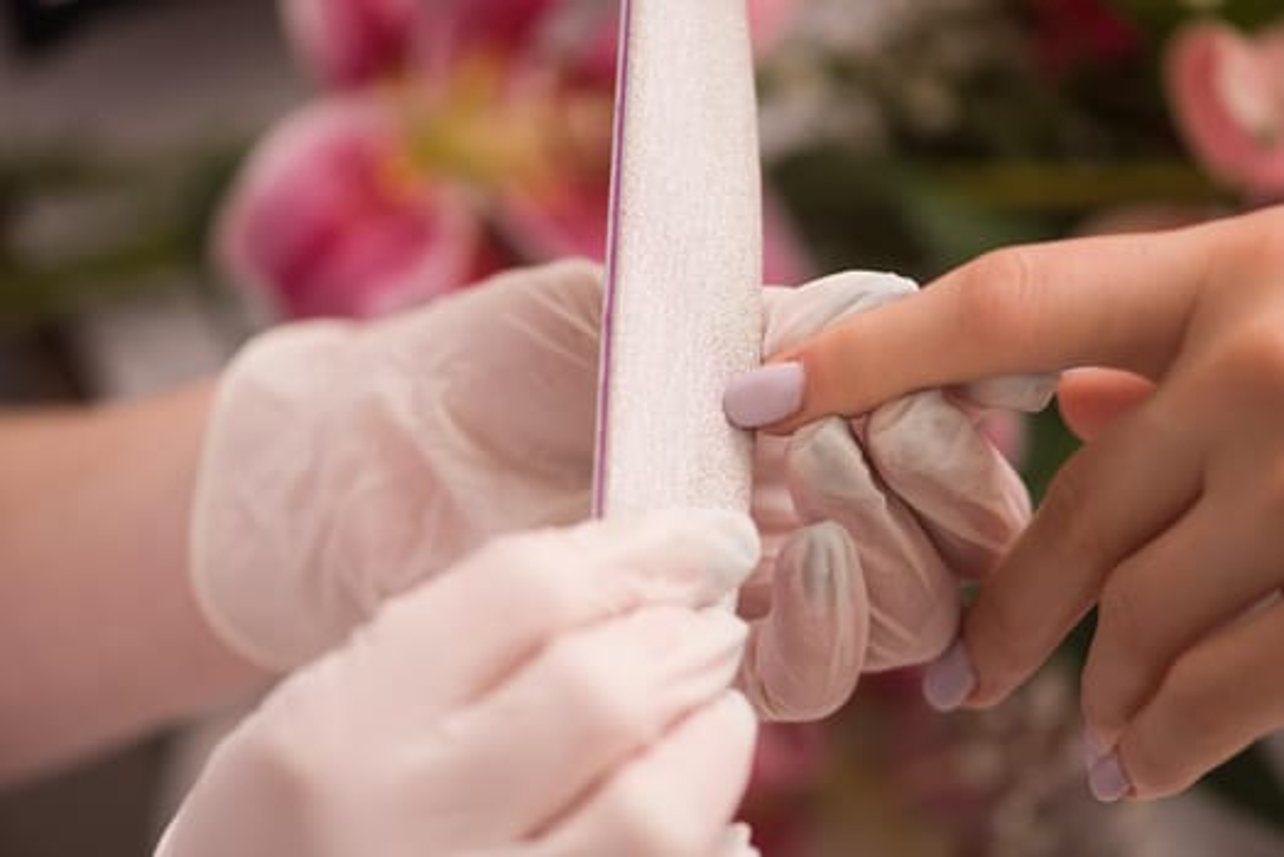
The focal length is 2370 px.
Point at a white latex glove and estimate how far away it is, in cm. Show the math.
Position in the image: (523, 454)
Opposite edges: (207, 446), (1023, 520)
Apparent size = √((1023 - 207)² + (520 - 446)²) = 819 px
True size ≈ 15.5 cm
Depth = focal length · true size / apparent size = 2370 · 15.5 / 819 = 44.9 cm
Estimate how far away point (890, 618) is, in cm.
39.3
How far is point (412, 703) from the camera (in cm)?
34.5
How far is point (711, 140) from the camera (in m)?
0.384
